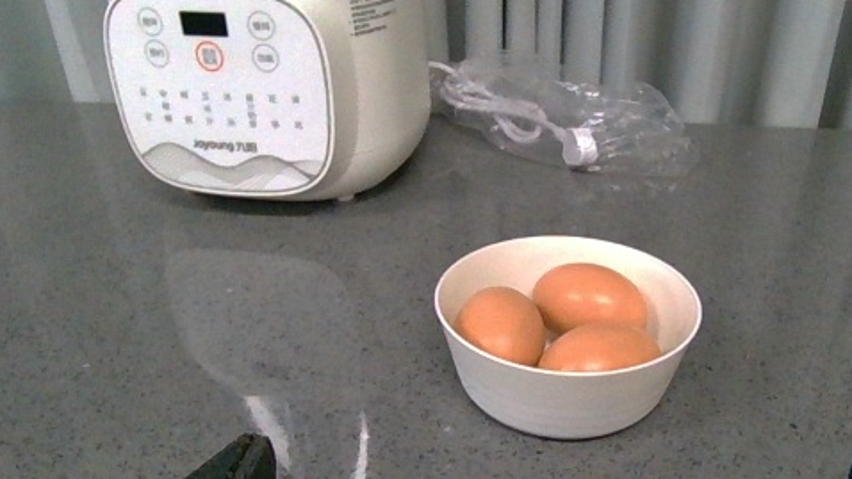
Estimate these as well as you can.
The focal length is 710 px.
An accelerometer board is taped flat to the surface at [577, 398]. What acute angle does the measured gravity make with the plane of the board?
roughly 15 degrees
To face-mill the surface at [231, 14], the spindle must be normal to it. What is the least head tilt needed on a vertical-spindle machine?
roughly 90 degrees
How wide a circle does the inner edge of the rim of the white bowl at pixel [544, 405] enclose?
roughly 0.109 m
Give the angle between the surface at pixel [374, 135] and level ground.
roughly 87 degrees
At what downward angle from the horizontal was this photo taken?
roughly 26 degrees
